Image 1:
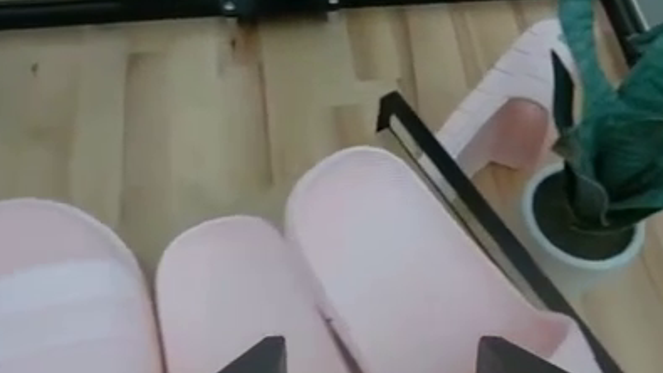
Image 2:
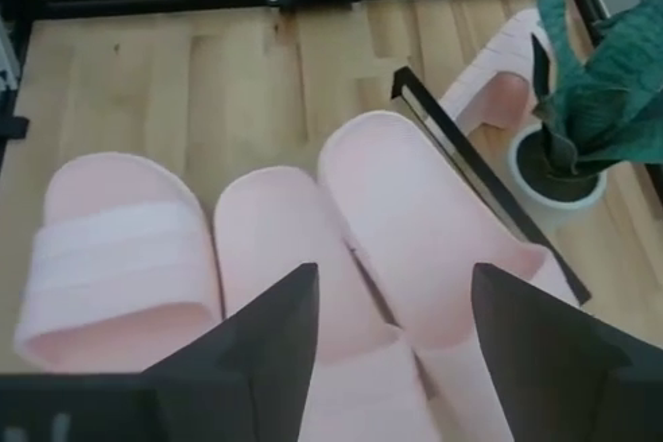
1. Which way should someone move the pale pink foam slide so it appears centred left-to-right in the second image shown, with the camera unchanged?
right
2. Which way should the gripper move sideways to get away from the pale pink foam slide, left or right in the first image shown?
right
